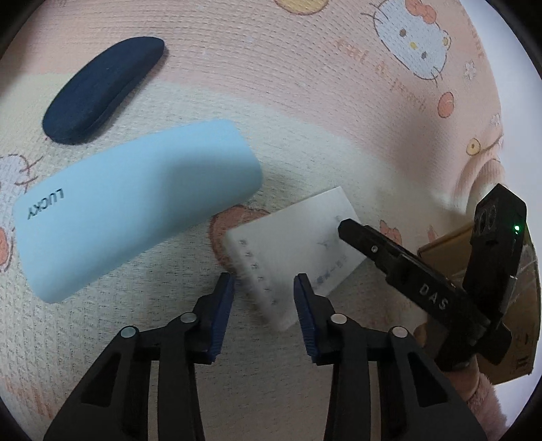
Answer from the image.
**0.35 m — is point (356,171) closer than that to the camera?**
yes

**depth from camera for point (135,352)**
0.049 m

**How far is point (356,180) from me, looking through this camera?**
0.238 m

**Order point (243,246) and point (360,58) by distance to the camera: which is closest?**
point (243,246)

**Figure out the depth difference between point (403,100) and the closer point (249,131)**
0.057 m

